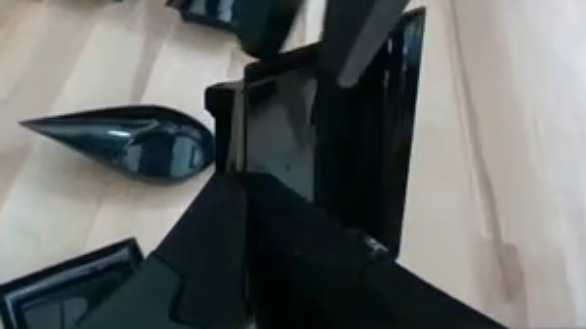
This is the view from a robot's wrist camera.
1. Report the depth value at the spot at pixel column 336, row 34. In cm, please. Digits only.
10.0
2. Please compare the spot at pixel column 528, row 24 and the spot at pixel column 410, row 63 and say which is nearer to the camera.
spot at pixel column 410, row 63
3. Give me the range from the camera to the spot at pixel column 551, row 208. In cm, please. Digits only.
34.3
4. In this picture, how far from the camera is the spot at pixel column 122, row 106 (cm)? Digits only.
32.4
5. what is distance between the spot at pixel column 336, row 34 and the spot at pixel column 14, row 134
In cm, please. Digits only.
27.1
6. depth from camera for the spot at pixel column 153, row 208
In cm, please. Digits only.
30.7
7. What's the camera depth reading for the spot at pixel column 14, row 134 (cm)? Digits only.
32.3
